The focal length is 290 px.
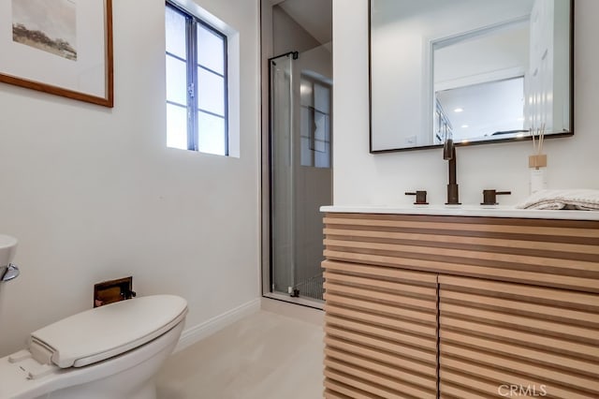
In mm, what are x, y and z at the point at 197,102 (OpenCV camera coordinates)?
(-688, -651, 1956)

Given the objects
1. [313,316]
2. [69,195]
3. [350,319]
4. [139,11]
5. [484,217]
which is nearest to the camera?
[484,217]

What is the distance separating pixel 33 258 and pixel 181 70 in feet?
4.30

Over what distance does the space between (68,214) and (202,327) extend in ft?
3.36

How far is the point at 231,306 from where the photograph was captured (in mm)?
2086

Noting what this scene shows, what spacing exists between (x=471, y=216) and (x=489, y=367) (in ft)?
1.43

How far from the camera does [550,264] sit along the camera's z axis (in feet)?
2.54

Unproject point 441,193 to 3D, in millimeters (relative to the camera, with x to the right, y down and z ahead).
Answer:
(668, -29, 1373)

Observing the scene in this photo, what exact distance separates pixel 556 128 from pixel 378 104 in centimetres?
73

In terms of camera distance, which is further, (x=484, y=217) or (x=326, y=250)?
(x=326, y=250)

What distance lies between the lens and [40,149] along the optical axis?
47.2 inches

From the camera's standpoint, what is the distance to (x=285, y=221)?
2383 millimetres

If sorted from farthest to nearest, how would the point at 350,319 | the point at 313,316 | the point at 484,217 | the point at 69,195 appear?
the point at 313,316, the point at 69,195, the point at 350,319, the point at 484,217

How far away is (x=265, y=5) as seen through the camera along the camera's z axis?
2334mm

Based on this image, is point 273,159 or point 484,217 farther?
point 273,159

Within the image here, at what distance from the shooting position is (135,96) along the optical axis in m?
1.52

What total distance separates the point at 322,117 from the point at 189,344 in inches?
79.1

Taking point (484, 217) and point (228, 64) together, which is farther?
point (228, 64)

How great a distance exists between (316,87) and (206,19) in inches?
40.4

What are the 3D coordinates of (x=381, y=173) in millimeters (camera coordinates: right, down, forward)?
(431, -135, 1533)

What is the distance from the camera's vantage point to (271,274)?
93.4 inches

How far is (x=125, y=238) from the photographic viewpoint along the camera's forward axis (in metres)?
1.48

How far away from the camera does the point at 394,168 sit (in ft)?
4.90
